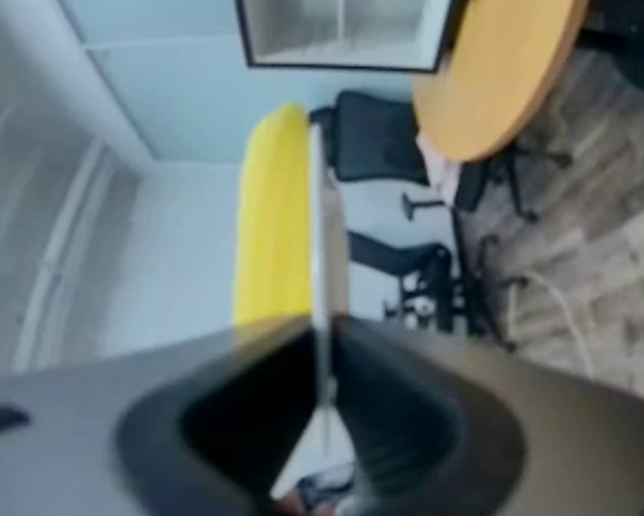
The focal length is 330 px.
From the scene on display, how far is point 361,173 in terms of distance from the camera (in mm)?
1678

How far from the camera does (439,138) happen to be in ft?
2.343

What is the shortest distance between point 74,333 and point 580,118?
3.138m

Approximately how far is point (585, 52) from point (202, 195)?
2405 millimetres

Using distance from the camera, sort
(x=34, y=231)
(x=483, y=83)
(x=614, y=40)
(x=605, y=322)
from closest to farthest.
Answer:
(x=483, y=83) < (x=614, y=40) < (x=605, y=322) < (x=34, y=231)

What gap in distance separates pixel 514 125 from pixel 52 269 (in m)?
2.381

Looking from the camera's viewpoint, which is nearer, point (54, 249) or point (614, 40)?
point (614, 40)

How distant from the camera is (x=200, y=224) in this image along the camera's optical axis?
7.495 feet

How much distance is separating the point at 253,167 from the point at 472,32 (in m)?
0.580

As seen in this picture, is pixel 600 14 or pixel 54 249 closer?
pixel 600 14

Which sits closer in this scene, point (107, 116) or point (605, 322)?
point (605, 322)

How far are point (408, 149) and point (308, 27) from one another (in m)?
1.018

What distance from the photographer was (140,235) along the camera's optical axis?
2.297 meters

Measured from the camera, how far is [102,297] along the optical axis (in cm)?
218.7

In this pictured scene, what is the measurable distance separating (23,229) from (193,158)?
4.686 feet

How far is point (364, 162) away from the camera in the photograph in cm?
164.6

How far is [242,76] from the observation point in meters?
1.472

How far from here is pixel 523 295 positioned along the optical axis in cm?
153.4

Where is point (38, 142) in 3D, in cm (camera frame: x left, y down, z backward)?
(231.7, -77.3, -211.3)

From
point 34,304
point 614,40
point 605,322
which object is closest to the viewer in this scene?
point 614,40

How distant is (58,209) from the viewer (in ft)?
7.696

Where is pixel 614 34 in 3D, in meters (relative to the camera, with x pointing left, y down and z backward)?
(-0.962, -0.639, -0.693)

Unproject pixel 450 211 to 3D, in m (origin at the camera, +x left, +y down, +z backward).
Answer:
(-0.878, -0.289, -2.192)
